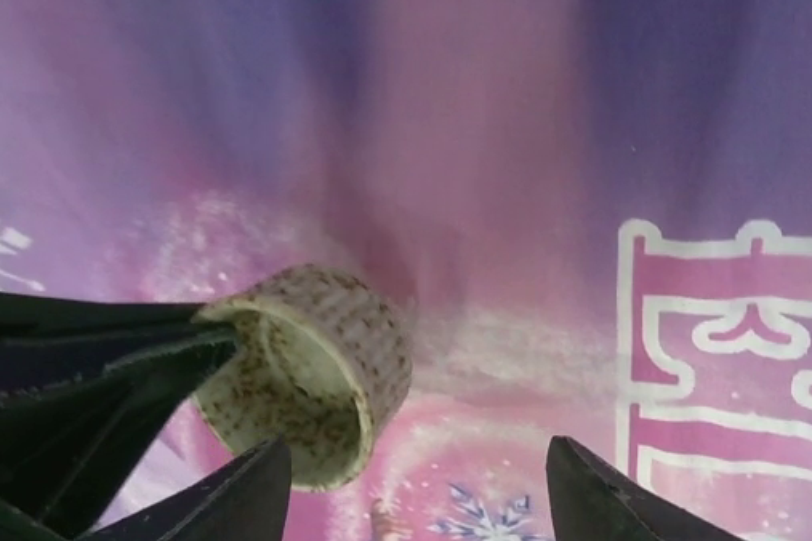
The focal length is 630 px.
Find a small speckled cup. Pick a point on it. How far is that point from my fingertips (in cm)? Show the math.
Where the fingertips would meet: pixel (416, 445), depth ≈ 14.9 cm
Small speckled cup: pixel (316, 378), depth ≈ 23.4 cm
Ahead = object depth - fingertip depth = 23.4 - 14.9 = 8.5 cm
Right of the fingertips ≈ -3.9 cm
Down from the fingertips ≈ -1.4 cm
Straight-line distance = √(ahead² + right² + down²) = √(8.5² + (-3.9)² + (-1.4)²) = 9.5 cm
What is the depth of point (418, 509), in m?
0.299
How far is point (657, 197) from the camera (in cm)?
17.6
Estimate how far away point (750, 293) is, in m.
0.179
